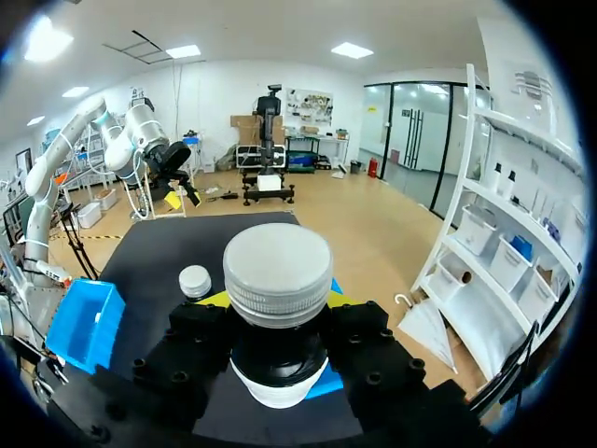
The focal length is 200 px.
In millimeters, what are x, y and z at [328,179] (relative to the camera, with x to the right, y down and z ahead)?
(791, -749, 3701)

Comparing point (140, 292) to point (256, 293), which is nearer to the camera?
point (256, 293)

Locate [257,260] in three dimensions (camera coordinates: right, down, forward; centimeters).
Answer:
(-1.2, 1.7, 7.6)

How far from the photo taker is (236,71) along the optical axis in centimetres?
320.1

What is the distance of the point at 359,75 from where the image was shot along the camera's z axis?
3689mm

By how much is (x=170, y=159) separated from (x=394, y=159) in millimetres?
4233

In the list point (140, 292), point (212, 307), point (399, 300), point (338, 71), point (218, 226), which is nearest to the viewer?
point (212, 307)

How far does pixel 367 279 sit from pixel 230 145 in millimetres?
3726

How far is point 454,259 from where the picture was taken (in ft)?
3.611

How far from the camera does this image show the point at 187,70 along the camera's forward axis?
2889 mm

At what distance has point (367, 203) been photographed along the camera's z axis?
287.2 centimetres

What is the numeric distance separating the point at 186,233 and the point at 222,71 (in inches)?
162.99

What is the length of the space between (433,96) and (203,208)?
417.9 cm

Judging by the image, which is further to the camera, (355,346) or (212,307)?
(212,307)

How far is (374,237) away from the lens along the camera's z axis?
2070mm

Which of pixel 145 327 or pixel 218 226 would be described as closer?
pixel 145 327

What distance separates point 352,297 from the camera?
1.359m

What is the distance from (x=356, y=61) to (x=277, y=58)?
170.6 centimetres

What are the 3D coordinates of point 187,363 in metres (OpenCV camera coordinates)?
(-0.035, 0.051, 0.049)

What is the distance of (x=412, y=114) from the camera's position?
2841 millimetres

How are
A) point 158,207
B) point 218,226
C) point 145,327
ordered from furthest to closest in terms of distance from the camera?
point 158,207, point 218,226, point 145,327

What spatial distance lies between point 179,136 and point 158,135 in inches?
158.48

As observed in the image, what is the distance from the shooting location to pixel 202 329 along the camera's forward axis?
6.8 cm
